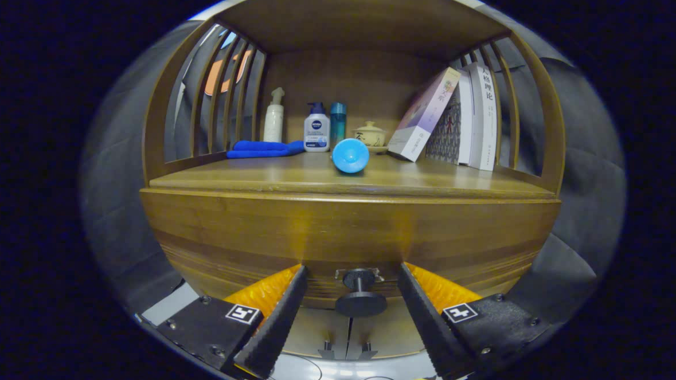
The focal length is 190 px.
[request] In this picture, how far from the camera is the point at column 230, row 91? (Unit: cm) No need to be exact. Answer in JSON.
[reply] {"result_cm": 29}
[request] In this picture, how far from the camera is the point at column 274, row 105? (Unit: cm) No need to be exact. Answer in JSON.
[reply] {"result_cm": 42}
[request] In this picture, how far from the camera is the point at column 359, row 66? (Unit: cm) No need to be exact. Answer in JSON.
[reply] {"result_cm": 41}
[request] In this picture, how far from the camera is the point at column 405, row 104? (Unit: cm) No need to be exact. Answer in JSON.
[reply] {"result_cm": 44}
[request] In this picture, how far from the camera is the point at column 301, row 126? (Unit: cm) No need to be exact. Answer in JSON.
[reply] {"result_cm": 48}
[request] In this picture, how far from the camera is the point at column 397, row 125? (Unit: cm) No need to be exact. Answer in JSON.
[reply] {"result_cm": 46}
